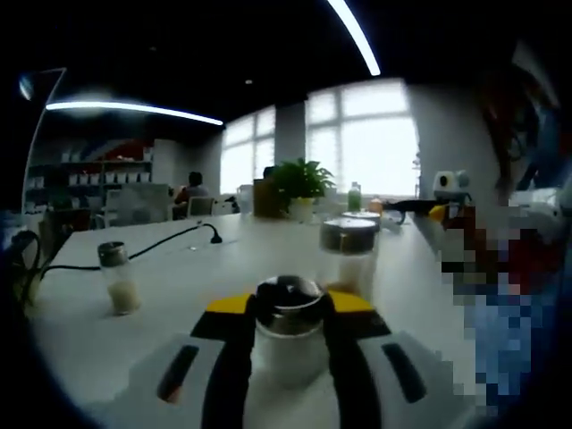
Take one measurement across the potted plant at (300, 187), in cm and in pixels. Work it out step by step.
True span ~ 30.4 cm
Edges: (275, 169), (315, 197)
Span in the image = sqrt((315 - 275)**2 + (197 - 169)**2) = 49 px
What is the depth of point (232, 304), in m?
0.09
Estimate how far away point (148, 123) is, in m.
3.51
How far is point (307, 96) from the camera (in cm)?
282.1
